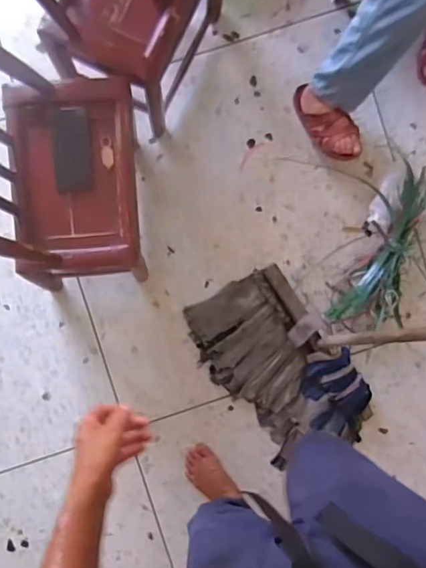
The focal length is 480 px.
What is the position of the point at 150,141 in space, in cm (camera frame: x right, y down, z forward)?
(-16.5, -36.2, 132.9)

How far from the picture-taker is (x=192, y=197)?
1333 millimetres

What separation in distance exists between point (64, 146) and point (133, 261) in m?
0.277

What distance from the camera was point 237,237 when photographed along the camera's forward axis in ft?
4.379

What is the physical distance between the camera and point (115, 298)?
127.6cm

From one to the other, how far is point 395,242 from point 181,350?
1.993ft

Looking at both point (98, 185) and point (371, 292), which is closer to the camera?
point (98, 185)

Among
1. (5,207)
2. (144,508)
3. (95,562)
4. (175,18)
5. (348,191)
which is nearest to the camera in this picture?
(95,562)

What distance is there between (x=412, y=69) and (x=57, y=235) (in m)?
1.037

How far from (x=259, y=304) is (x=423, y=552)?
828mm

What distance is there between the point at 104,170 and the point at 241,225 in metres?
0.425

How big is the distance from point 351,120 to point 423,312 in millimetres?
524

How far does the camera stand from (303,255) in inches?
52.86

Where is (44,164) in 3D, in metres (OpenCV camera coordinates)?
(-0.356, -0.244, 1.053)

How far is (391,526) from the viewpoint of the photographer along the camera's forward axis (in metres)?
0.550

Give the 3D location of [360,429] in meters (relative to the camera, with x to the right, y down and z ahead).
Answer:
(0.393, 0.387, 1.260)

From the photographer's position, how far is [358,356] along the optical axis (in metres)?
1.276

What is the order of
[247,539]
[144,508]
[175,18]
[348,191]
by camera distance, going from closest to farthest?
[247,539]
[175,18]
[144,508]
[348,191]

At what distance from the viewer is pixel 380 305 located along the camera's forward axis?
126.9 centimetres

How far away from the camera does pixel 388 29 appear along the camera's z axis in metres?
1.099

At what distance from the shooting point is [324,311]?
1.288 metres

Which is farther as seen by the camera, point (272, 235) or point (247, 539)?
point (272, 235)

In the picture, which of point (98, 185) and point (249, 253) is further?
point (249, 253)
